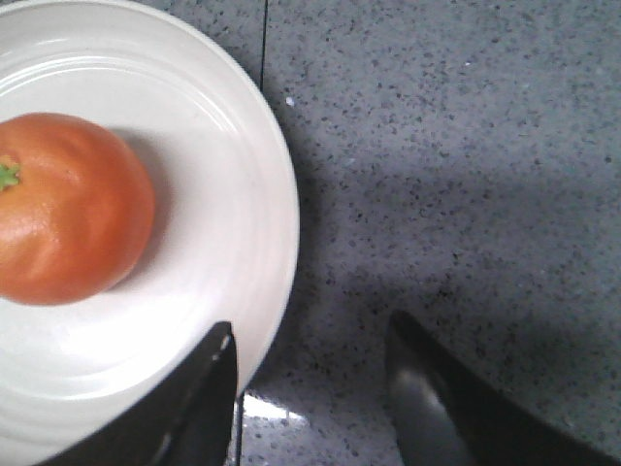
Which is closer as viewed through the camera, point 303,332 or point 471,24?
point 303,332

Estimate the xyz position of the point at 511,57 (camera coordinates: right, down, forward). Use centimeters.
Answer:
(9.4, -7.5, 22.1)

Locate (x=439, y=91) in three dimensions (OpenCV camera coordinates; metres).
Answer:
(0.060, -0.060, 0.220)

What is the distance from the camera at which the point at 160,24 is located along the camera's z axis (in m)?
0.208

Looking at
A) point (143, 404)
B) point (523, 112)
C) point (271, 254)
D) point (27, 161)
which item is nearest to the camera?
point (143, 404)

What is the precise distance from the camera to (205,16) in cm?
23.5

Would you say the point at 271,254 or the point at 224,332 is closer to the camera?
the point at 224,332

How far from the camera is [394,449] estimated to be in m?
0.194

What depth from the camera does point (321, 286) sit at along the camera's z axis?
207 millimetres

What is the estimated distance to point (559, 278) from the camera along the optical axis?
0.203 metres

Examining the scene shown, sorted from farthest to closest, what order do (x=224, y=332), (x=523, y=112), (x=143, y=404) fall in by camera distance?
(x=523, y=112) → (x=224, y=332) → (x=143, y=404)

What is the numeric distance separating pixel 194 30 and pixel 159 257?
99 mm

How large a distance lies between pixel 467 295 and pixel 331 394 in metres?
0.071

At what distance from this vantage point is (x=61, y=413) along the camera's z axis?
7.86 inches

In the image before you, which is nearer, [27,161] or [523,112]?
[27,161]

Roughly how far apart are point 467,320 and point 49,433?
0.178 meters

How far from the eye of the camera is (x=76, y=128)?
173 millimetres

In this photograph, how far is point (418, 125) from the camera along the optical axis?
218 mm

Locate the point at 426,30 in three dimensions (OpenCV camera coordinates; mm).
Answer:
(56, -90, 226)

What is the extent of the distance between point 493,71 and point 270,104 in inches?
4.08

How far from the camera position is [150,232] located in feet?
0.706

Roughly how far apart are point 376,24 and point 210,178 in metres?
0.107

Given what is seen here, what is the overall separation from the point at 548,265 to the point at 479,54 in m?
0.100
